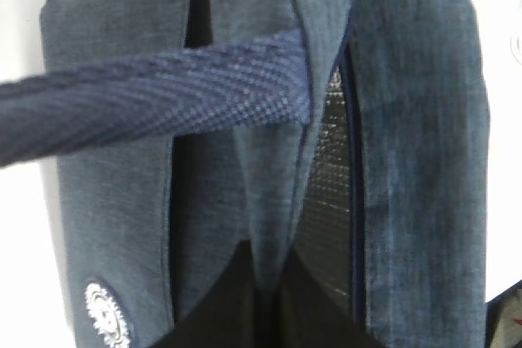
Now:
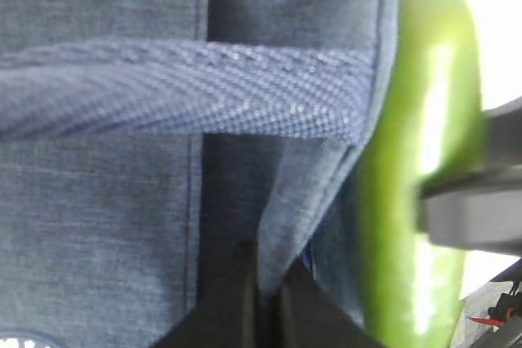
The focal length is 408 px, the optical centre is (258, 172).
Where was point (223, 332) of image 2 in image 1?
on the gripper
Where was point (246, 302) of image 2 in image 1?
on the gripper
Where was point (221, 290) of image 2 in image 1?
on the gripper
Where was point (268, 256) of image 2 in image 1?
on the gripper
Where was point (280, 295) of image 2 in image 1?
on the gripper
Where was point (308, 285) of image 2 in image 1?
on the gripper
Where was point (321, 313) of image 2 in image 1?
on the gripper
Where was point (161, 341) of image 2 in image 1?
on the gripper
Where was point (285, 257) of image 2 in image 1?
on the gripper
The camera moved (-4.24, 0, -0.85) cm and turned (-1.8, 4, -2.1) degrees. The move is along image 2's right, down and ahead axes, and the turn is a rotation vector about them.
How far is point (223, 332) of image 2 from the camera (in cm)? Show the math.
Same point in image 1: it moves with the camera, so can't triangulate
Estimated depth ~ 7.2 cm
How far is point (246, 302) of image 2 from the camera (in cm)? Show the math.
Same point in image 1: it moves with the camera, so can't triangulate
Estimated depth ~ 8.4 cm
